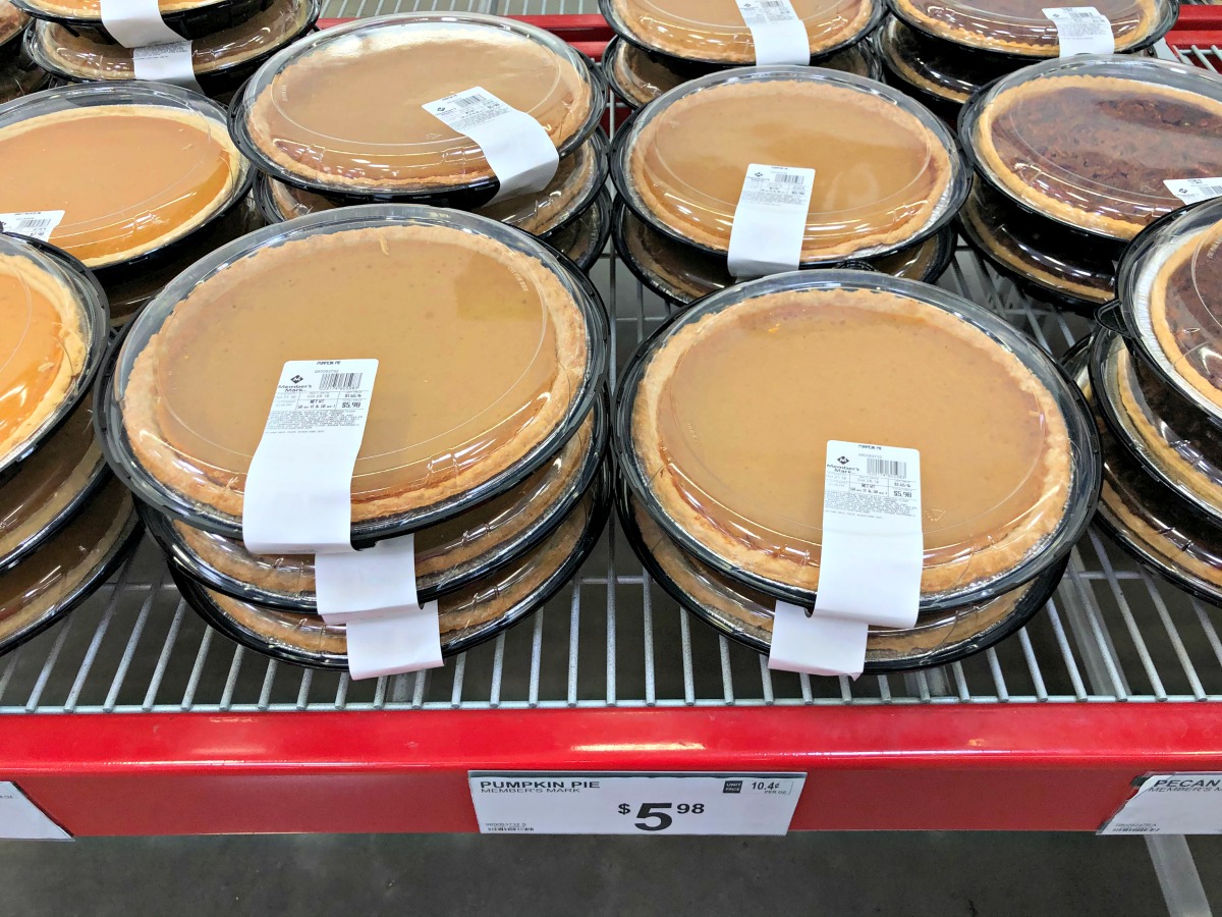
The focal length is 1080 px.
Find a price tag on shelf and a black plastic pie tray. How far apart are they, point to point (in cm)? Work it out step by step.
Price tag on shelf: pixel (634, 802), depth ≈ 71.3 cm
Black plastic pie tray: pixel (873, 658), depth ≈ 69.3 cm
Offset in the image plane ≈ 18.2 cm
Depth offset = 71.3 − 69.3 = 2.0 cm
Straight-line distance = √(offset in the image plane² + depth offset²) = √(18.2² + 2.0²) = 18.3 cm
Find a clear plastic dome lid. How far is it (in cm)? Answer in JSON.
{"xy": [360, 300], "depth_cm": 75.7}
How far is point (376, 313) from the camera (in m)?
0.747
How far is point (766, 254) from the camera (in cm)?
82.8
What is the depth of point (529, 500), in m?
0.719
